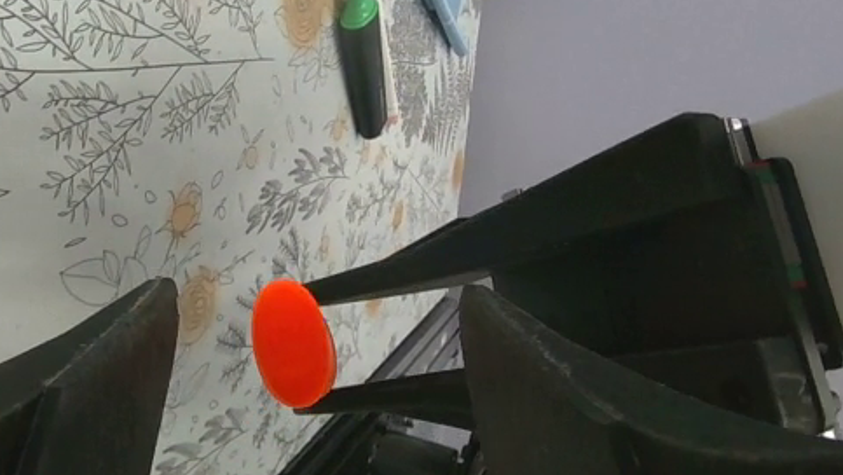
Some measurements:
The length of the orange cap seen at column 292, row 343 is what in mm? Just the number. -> 31
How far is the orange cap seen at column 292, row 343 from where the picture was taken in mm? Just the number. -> 160
